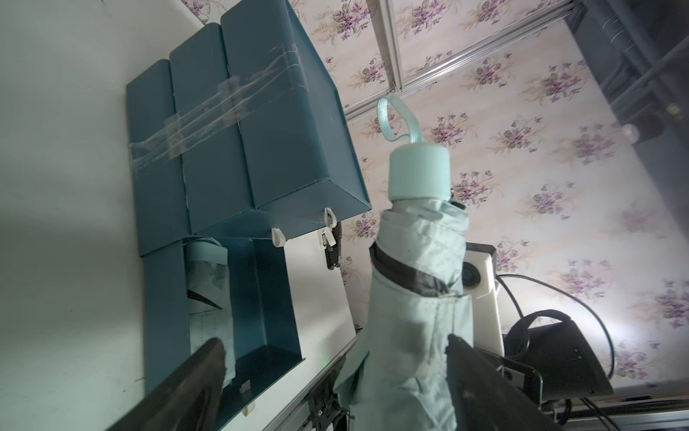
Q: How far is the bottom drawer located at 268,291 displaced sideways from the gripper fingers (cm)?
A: Left 11.9 centimeters.
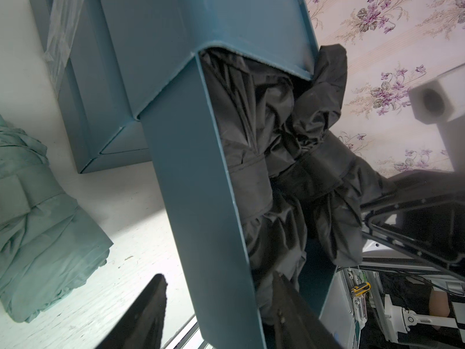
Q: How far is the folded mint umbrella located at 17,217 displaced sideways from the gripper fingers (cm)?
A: Left 15.5 centimeters.
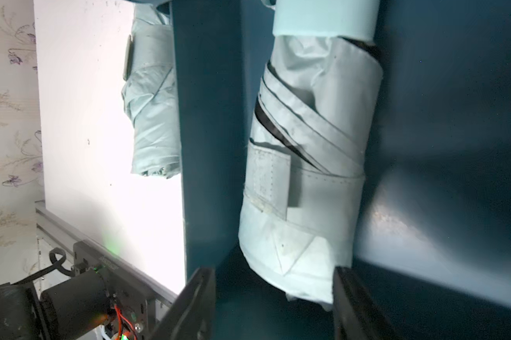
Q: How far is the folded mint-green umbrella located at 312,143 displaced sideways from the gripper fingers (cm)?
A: Right 2.0 centimeters.
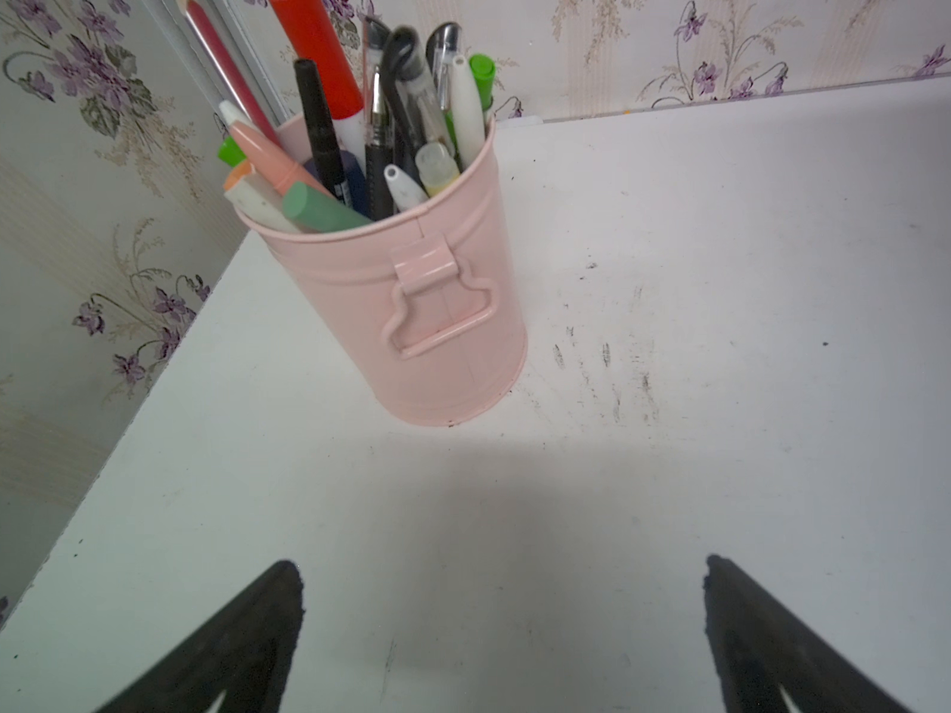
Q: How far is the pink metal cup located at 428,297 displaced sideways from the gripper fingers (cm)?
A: Left 2.8 centimeters.
